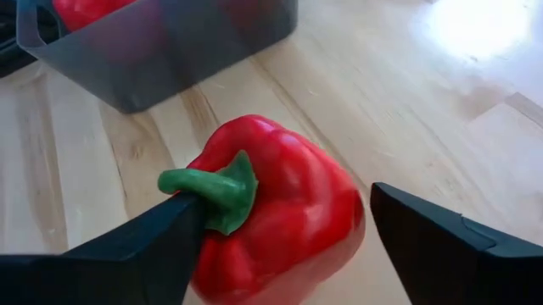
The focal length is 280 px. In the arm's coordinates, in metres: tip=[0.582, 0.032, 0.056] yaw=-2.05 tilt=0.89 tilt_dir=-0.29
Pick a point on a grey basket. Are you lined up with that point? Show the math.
Grey basket: at (162, 51)
Where the gripper would land if lowered vertically: (296, 200)
Error right in the picture ≈ -0.088 m
Error up in the picture ≈ 0.114 m
Picture right, in the arm's axes = (cos(yaw), sin(yaw)) = (cos(-2.05), sin(-2.05)) = (-0.461, -0.887)
Picture up, in the arm's axes = (-sin(yaw), cos(yaw)) = (0.887, -0.461)
Move = error right · picture right + error up · picture up = -0.088 · (-0.461, -0.887) + 0.114 · (0.887, -0.461) = (0.142, 0.026) m
New position = tip + move = (0.582, 0.032) + (0.142, 0.026) = (0.724, 0.058) m
Distance to move = √(0.142² + 0.026²) = 0.144 m
Lined up (within 0.02 m)? 0.144 ≥ 0.02, so no
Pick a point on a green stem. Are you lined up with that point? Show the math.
Green stem: at (204, 191)
Where the gripper would land if lowered vertically: (296, 200)
Error right in the picture ≈ -0.027 m
Error up in the picture ≈ -0.004 m
Picture right, in the arm's axes = (cos(yaw), sin(yaw)) = (cos(-2.05), sin(-2.05)) = (-0.461, -0.887)
Picture up, in the arm's axes = (-sin(yaw), cos(yaw)) = (0.887, -0.461)
Move = error right · picture right + error up · picture up = -0.027 · (-0.461, -0.887) + (-0.004) · (0.887, -0.461) = (0.009, 0.026) m
New position = tip + move = (0.582, 0.032) + (0.009, 0.026) = (0.591, 0.058) m
Distance to move = √(0.009² + 0.026²) = 0.028 m
Lined up (within 0.02 m)? 0.028 ≥ 0.02, so no
